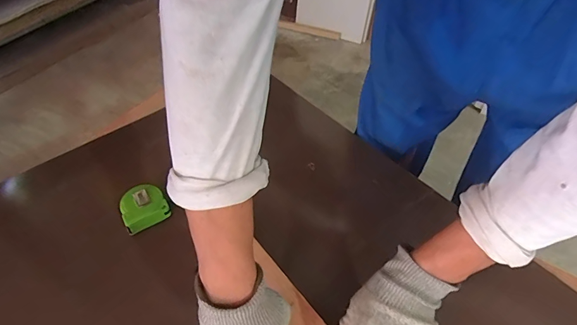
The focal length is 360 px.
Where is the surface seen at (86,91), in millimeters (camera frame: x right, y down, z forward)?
(-881, -308, 1500)

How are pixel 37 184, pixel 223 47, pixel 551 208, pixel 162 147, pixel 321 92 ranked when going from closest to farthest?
pixel 223 47 → pixel 551 208 → pixel 37 184 → pixel 162 147 → pixel 321 92

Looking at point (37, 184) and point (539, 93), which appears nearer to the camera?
point (539, 93)

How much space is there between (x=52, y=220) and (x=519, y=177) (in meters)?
0.725

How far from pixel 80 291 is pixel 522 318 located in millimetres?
781

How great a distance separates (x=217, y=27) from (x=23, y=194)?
1.983 feet

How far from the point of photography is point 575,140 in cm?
30.9

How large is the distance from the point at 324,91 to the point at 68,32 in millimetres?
1261

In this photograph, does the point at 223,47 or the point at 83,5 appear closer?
the point at 223,47

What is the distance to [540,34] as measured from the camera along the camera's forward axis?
48.3cm

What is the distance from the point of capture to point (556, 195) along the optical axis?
1.035 feet

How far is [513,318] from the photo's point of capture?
0.626 metres

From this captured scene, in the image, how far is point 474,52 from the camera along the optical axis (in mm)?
534

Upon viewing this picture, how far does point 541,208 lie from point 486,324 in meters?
0.407

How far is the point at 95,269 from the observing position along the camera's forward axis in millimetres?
663

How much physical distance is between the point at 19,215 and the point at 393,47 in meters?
0.716

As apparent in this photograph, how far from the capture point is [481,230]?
0.360 m

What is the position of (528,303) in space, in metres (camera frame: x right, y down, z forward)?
(0.387, 0.231, 0.627)

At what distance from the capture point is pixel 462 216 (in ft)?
1.238

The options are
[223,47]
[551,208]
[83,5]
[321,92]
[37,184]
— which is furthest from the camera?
[83,5]

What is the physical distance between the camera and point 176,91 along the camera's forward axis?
10.59 inches

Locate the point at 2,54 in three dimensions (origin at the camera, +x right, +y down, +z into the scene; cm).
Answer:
(-131.1, -49.3, 154.4)

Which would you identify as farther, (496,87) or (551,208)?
(496,87)
